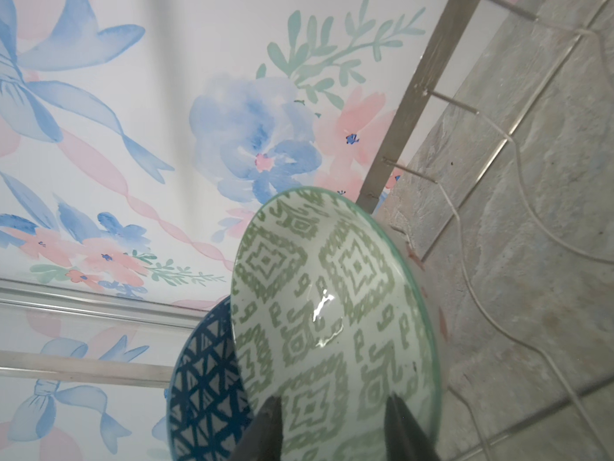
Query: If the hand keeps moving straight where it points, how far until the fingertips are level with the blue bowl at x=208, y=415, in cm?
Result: 2.5 cm.
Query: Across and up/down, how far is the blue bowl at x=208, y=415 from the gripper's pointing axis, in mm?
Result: Left: 54 mm, then down: 35 mm.
